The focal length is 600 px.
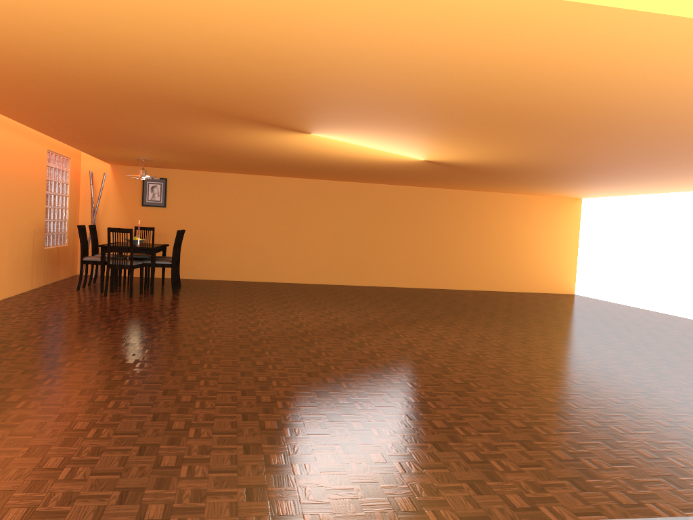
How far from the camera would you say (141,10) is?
224cm

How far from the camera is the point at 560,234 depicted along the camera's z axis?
10664 millimetres

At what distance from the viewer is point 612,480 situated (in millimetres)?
2410

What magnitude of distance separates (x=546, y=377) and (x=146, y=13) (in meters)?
3.33

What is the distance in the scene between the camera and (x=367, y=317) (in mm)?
6505

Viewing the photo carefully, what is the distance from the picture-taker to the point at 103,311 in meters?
5.89

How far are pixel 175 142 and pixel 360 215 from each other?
14.4ft

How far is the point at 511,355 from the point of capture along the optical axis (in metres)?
4.86

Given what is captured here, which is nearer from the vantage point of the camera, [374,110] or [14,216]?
[374,110]

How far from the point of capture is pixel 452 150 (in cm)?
551

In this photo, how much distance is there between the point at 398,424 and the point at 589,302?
7.49m

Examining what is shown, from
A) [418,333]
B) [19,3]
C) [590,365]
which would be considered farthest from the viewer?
[418,333]

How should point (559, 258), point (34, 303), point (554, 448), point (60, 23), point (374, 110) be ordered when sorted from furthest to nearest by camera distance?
1. point (559, 258)
2. point (34, 303)
3. point (374, 110)
4. point (554, 448)
5. point (60, 23)

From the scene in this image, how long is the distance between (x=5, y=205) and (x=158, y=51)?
14.3ft

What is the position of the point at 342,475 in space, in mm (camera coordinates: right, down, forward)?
(-14, 828, 2305)

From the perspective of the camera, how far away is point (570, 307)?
8.66m

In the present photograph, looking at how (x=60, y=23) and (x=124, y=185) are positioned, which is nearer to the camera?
(x=60, y=23)

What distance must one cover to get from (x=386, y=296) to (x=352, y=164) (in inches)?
91.2

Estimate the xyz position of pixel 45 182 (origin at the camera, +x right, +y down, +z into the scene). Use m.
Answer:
(-3.76, -0.97, 7.49)

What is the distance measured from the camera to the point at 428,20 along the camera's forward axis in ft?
7.13

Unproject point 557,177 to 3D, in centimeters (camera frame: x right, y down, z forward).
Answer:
(256, -101, 728)

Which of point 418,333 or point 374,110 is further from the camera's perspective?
point 418,333

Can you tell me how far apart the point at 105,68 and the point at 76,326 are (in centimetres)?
261
